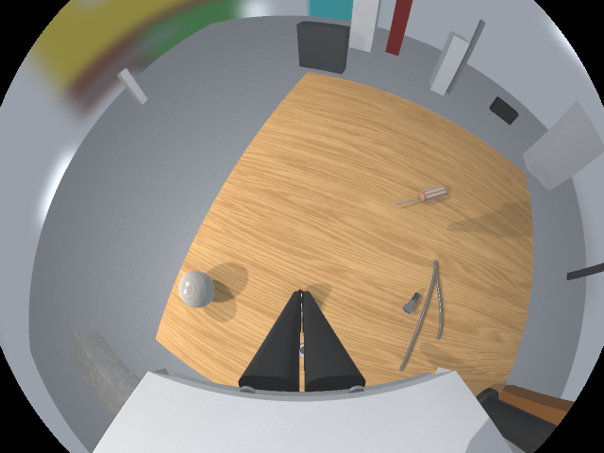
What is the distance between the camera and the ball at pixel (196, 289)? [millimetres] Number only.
244

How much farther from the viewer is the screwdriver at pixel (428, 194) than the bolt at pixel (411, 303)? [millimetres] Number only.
45

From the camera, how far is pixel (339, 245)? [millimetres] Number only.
308

